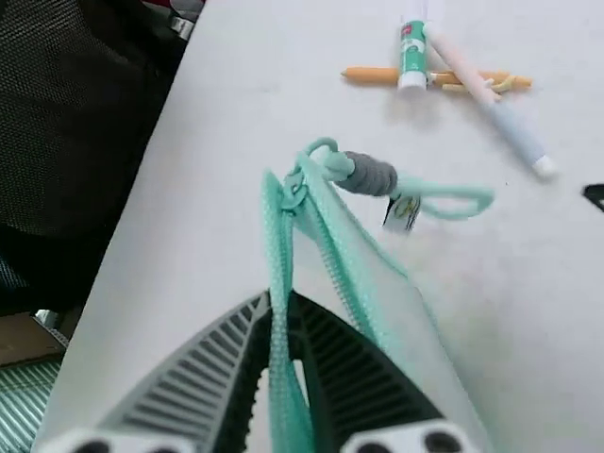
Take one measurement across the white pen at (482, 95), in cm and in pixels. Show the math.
Physical size ≈ 14.4 cm
Edges: (424, 26), (551, 176)
Apparent size = √((551 - 424)² + (176 - 26)²) = 197 px
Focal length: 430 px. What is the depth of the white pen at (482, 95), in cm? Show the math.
Distance from the camera = focal length · physical size / apparent size = 430 · 14.4 / 197 = 31.4 cm
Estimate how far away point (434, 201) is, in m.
0.327
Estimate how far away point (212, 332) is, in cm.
11.0
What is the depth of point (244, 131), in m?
0.430
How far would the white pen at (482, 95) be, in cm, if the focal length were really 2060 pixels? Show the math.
Distance from the camera = focal length · physical size / apparent size = 2060 · 14.4 / 197 = 150.6 cm
